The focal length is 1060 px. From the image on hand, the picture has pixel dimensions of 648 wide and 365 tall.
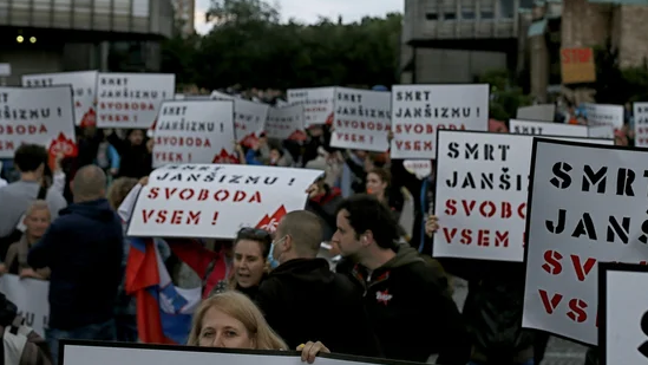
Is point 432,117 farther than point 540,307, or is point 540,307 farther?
point 432,117

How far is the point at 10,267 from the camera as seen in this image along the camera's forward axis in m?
7.86

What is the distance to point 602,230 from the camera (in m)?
4.54

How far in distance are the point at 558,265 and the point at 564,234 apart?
14 cm

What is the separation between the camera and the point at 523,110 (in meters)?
31.9

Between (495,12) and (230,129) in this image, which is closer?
(230,129)

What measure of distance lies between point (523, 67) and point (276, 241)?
6509 cm

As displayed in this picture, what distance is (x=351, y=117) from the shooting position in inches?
605

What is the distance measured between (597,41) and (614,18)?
1432mm

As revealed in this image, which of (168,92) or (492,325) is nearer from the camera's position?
(492,325)

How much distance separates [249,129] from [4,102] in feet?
13.3

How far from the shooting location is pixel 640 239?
4471mm

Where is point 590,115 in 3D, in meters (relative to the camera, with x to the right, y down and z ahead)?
(5.64, -1.42, 22.27)

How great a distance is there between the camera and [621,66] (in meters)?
49.3

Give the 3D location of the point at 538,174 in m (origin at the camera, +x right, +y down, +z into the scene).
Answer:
(0.96, -0.04, 4.74)

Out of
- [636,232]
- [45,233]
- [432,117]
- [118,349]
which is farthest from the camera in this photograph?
[432,117]

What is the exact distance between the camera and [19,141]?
12.2 metres

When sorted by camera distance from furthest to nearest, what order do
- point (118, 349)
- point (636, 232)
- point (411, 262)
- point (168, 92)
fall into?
point (168, 92) > point (411, 262) > point (636, 232) > point (118, 349)

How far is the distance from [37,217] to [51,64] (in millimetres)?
70923

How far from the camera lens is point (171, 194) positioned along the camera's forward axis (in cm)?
751

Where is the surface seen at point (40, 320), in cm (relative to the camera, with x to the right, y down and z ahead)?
(-198, 96, 745)

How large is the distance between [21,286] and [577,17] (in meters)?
49.1

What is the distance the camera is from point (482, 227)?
701 centimetres
